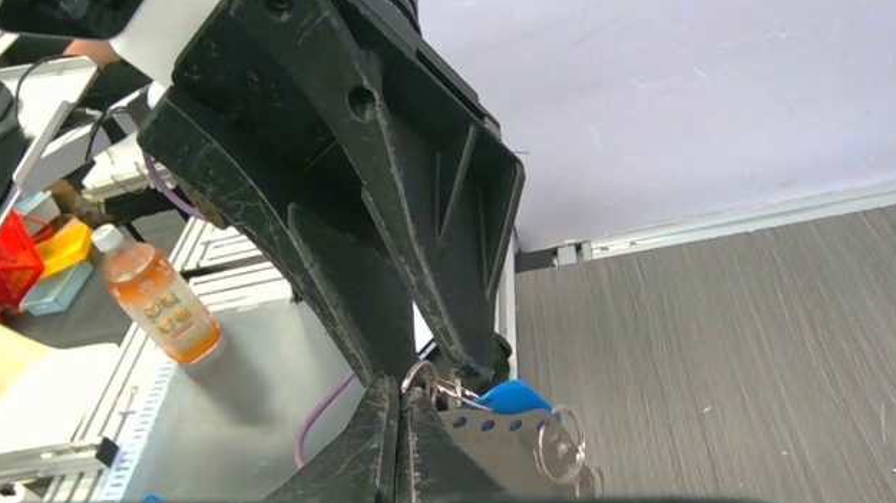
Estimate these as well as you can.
- width of the bottle located at <154, 295> in scene: 7.5 centimetres
- the bottle located at <154, 295> depth (from camera): 74.7 centimetres
- true length of the bottle located at <154, 295>: 20.4 centimetres
